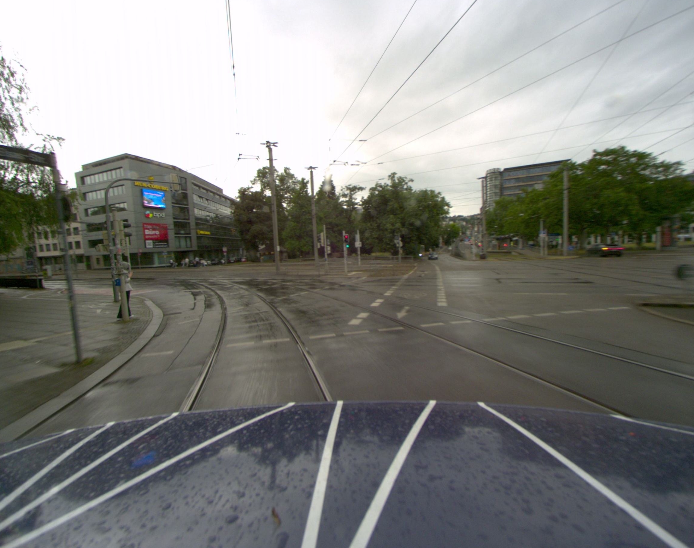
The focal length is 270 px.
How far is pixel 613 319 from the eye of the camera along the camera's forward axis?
20.9 feet

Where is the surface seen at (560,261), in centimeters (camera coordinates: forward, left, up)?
(2836, -2165, 129)

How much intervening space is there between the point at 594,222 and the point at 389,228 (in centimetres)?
3547

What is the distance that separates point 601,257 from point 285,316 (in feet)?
126

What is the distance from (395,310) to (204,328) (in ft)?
17.2

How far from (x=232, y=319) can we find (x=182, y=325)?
4.43ft

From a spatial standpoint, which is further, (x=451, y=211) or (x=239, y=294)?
(x=451, y=211)

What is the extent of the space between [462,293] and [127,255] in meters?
32.4

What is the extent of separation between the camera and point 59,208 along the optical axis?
408 cm

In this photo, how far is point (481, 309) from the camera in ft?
26.0

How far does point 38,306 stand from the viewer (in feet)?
41.6

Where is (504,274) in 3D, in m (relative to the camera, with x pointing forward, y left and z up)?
(17.49, -9.85, -0.02)

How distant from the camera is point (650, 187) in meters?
34.3

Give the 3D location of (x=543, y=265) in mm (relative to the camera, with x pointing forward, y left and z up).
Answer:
(23731, -16640, 721)

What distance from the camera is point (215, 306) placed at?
10.5 m

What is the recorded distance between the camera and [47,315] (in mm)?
10205

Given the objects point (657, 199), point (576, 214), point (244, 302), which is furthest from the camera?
point (576, 214)

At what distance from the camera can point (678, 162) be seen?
119 ft

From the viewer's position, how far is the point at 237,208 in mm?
47104

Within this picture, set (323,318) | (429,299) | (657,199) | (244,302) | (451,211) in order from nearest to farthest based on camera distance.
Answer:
(323,318), (429,299), (244,302), (657,199), (451,211)

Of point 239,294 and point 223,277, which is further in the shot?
point 223,277

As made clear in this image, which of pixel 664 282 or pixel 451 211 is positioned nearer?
pixel 664 282

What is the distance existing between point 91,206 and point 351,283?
6099 cm
